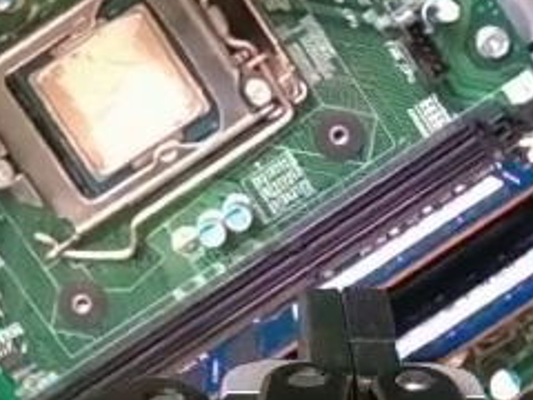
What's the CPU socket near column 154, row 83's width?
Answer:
Around 0.069 metres.
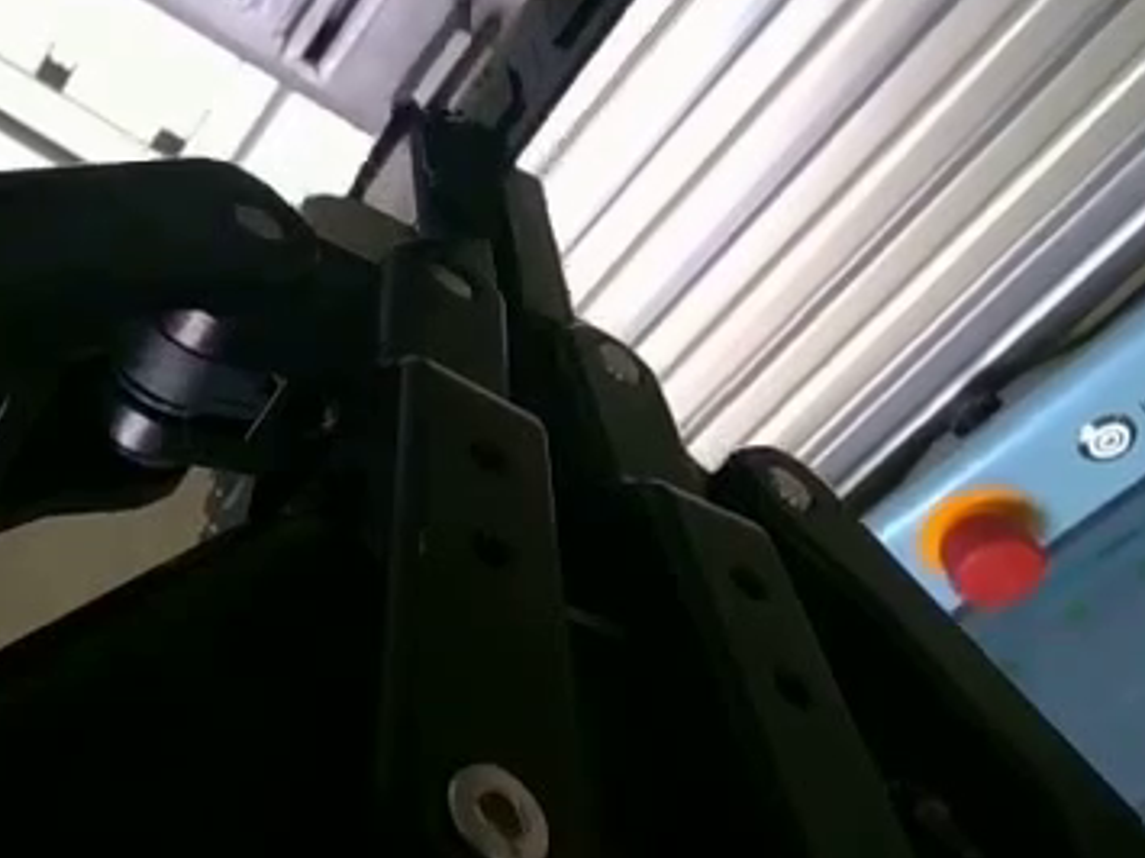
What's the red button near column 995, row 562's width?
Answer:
Around 0.027 metres.
